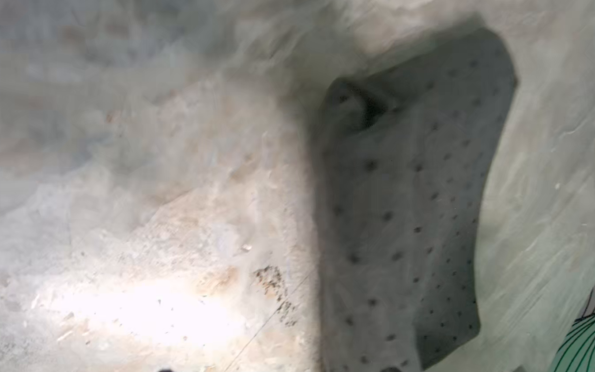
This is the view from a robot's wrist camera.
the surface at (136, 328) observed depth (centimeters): 15.6
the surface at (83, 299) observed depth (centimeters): 13.9
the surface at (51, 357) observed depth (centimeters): 13.7
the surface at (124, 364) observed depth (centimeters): 15.7
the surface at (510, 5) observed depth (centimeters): 24.3
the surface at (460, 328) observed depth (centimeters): 32.5
